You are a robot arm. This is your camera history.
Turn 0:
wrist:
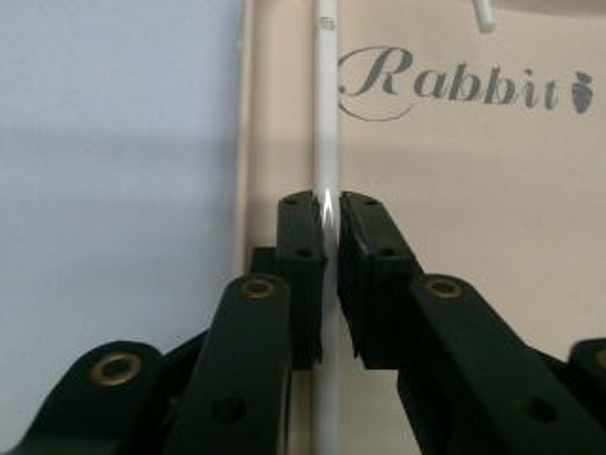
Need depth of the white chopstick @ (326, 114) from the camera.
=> approx. 12 cm
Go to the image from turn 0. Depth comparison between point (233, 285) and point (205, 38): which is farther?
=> point (205, 38)
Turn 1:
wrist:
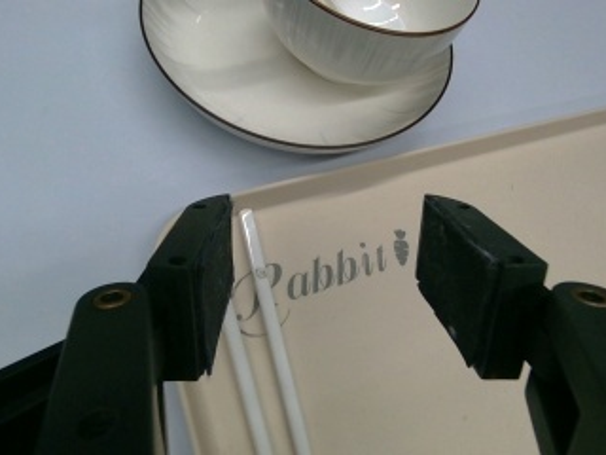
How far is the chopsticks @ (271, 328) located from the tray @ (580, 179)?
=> approx. 22 cm
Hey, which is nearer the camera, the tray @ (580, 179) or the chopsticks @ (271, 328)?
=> the chopsticks
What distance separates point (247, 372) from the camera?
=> approx. 18 cm
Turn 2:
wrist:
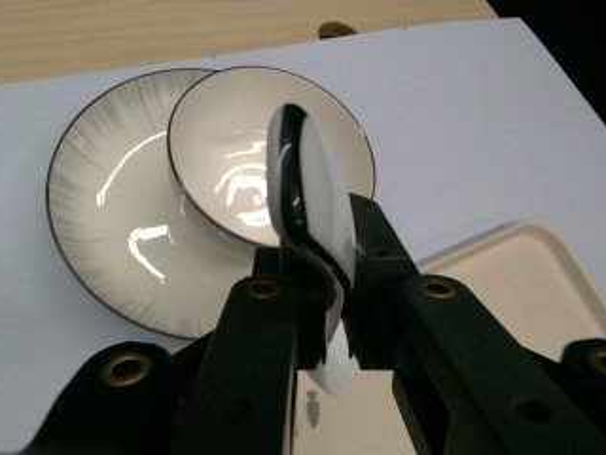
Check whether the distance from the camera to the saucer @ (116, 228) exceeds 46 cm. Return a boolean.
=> false
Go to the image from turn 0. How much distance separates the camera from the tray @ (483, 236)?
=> approx. 12 cm
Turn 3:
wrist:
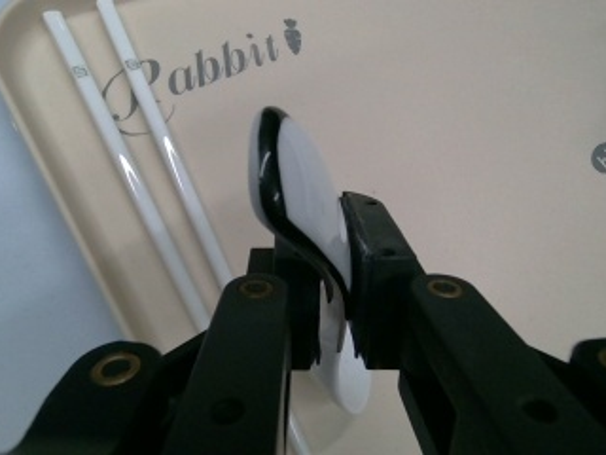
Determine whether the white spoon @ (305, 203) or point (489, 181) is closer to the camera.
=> the white spoon @ (305, 203)
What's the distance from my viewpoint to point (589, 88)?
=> approx. 25 cm
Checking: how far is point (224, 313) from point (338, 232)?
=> approx. 3 cm
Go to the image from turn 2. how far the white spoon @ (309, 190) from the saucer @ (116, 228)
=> approx. 20 cm
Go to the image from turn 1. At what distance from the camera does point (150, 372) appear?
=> approx. 6 cm
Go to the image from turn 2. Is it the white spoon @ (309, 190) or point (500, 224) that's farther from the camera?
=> point (500, 224)
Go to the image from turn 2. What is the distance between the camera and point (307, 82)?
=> approx. 25 cm
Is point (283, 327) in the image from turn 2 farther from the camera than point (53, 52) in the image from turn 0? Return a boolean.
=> false
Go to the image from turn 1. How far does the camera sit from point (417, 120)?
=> approx. 22 cm
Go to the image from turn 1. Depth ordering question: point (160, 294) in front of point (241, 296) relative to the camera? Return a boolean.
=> true
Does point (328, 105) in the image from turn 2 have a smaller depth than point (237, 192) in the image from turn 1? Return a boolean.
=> false
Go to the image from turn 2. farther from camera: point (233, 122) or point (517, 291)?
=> point (517, 291)
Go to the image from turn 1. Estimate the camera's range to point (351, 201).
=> approx. 22 cm
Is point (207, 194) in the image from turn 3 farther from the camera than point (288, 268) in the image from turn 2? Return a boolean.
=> true
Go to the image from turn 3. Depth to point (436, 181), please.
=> approx. 20 cm
